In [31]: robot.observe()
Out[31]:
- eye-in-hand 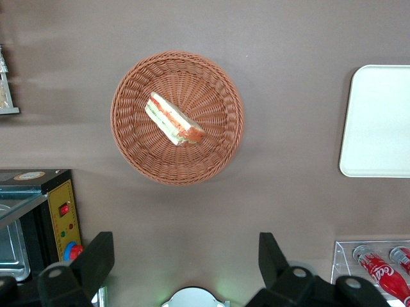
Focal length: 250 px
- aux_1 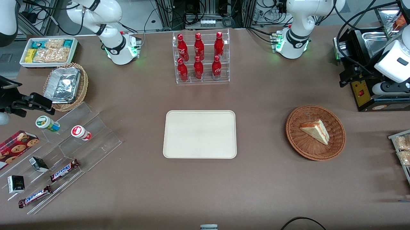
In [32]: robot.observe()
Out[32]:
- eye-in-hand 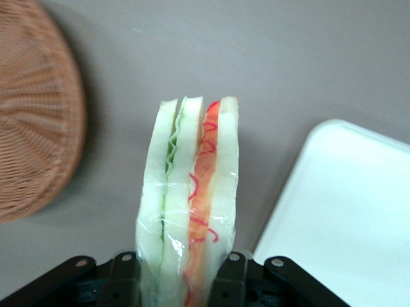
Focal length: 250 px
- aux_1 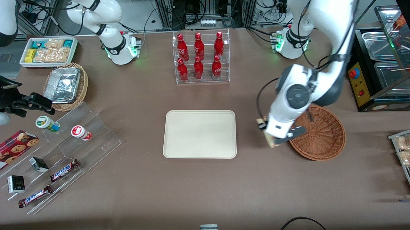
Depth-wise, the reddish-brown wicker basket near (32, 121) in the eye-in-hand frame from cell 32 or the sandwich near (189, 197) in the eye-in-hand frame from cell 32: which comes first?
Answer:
sandwich
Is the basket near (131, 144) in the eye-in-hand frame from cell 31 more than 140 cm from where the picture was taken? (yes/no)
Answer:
No
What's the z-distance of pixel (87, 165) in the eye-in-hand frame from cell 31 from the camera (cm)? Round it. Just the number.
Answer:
63
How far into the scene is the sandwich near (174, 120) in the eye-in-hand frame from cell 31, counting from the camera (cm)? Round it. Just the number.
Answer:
49
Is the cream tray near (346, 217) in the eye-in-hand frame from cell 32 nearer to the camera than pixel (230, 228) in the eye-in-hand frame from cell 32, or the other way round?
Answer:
pixel (230, 228) in the eye-in-hand frame from cell 32
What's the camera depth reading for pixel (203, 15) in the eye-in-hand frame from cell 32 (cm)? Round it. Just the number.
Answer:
29
